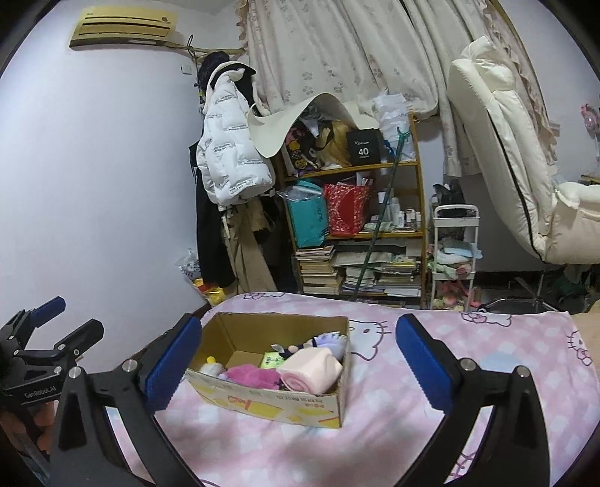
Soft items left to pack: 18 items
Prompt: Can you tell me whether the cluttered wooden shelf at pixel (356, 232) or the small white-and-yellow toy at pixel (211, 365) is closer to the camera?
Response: The small white-and-yellow toy.

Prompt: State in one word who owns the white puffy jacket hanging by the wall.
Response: Unknown

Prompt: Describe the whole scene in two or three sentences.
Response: A bedroom is seen over a bed with a pink patterned cover, on which sits an open cardboard box of soft items. Behind it are a crowded shelf, hanging clothes including a white puffy jacket, a small white rack and pale curtains. Black gripper arms with blue pads reach in from the edges.

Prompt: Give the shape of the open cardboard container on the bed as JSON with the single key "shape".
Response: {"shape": "rectangular"}

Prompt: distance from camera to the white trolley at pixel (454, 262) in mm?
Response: 791 millimetres.

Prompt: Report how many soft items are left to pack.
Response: There are 18 soft items left to pack.

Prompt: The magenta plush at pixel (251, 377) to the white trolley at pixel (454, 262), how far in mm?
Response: 865 millimetres.

